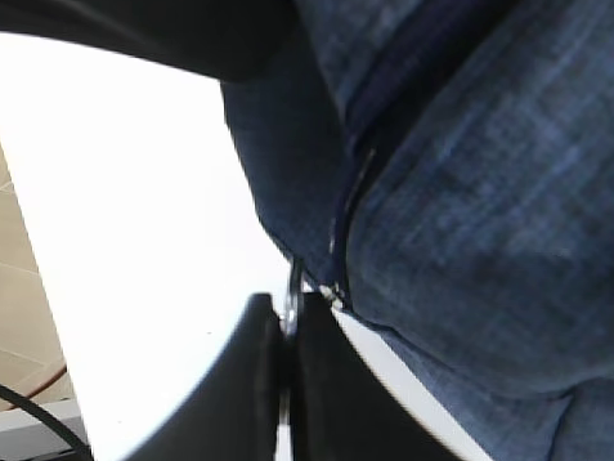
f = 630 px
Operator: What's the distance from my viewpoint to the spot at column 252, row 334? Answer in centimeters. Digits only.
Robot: 10.2
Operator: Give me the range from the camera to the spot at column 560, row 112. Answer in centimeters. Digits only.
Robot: 8.2
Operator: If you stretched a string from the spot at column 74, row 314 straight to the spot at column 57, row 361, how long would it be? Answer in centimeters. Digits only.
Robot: 89.7
